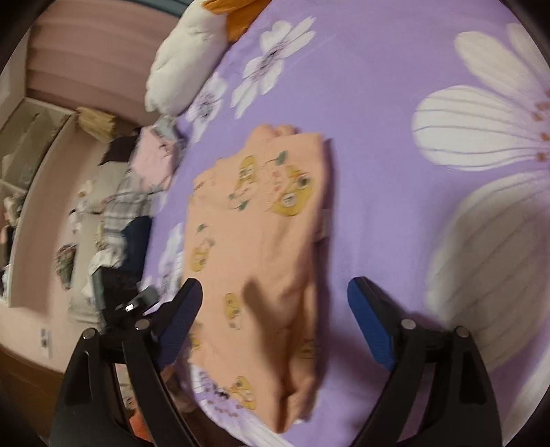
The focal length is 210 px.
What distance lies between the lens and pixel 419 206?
8.8cm

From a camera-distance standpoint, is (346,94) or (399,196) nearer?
(399,196)

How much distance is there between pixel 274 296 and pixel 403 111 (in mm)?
143

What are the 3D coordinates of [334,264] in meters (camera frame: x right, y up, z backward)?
(0.035, -0.023, -0.120)

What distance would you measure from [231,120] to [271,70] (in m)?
0.120

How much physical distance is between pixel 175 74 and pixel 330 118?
0.565 meters

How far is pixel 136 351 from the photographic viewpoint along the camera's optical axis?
0.052 metres

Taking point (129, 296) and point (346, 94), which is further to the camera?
point (129, 296)

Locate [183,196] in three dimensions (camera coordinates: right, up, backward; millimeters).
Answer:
(-220, 69, -467)

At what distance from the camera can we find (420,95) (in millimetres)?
93

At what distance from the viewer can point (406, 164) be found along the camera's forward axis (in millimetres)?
98

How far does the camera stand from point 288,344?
11.3 cm

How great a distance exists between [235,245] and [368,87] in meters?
0.167

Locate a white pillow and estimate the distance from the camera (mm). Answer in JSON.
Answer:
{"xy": [182, 69], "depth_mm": 432}

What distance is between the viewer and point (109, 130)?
4.039 ft

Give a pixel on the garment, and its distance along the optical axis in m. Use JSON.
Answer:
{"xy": [254, 241], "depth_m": 0.147}

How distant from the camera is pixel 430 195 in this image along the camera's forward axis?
3.30 inches

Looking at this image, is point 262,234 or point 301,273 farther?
point 262,234

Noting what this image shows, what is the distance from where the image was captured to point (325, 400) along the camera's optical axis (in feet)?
0.303
